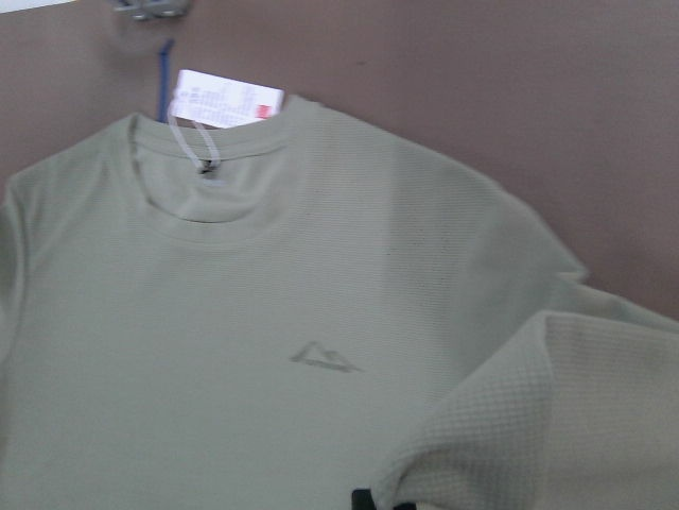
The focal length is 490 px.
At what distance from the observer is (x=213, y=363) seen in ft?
1.306

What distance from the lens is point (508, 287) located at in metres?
0.315

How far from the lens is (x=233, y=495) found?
38.5 centimetres

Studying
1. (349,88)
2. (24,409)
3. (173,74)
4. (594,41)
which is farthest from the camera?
(24,409)

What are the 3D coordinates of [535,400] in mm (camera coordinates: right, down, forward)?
(72, 54, 182)

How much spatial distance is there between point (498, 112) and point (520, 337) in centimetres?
17.5

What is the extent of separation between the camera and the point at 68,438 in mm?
451

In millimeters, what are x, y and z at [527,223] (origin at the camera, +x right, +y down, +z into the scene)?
(119, -19, 311)

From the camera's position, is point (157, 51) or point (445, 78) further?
point (157, 51)

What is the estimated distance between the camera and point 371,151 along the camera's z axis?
1.157ft

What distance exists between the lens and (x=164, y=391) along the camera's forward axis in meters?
0.415

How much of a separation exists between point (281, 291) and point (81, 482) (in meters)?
0.271

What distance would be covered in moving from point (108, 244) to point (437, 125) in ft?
1.009

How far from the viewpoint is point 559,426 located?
0.193 meters

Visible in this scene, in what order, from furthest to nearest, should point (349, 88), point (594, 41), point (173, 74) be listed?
point (173, 74)
point (349, 88)
point (594, 41)

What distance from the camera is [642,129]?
289 millimetres

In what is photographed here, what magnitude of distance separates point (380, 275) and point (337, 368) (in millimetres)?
75

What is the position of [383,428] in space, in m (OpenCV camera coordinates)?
(0.030, 0.123, 0.344)

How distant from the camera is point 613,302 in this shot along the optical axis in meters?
0.292

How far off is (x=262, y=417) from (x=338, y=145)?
21.5 cm

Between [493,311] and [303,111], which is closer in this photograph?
[493,311]

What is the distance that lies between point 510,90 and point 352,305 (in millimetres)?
179

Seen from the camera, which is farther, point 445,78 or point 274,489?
point 274,489
